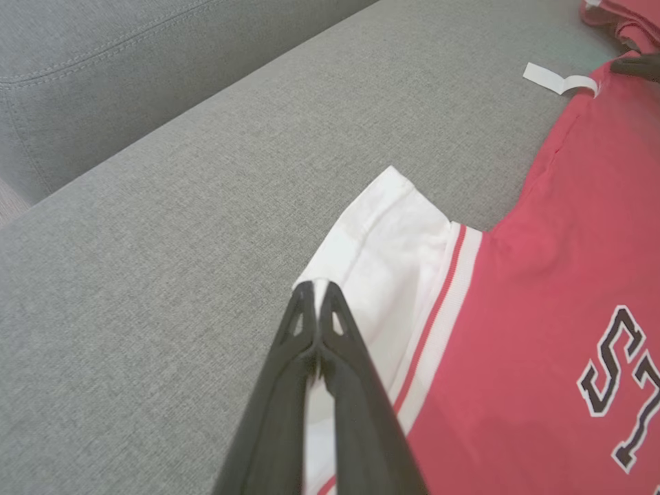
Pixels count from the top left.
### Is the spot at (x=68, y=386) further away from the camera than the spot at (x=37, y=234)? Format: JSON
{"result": false}

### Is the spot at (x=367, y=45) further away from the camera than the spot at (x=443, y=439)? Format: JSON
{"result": true}

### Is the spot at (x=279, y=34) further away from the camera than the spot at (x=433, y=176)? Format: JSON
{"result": true}

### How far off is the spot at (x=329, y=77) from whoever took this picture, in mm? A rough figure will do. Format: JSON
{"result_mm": 261}

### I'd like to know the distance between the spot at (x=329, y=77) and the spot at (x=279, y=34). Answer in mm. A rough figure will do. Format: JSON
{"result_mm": 202}

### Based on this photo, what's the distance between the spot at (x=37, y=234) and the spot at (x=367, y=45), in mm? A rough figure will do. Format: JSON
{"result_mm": 277}

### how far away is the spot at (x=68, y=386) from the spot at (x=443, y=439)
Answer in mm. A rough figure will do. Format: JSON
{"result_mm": 172}

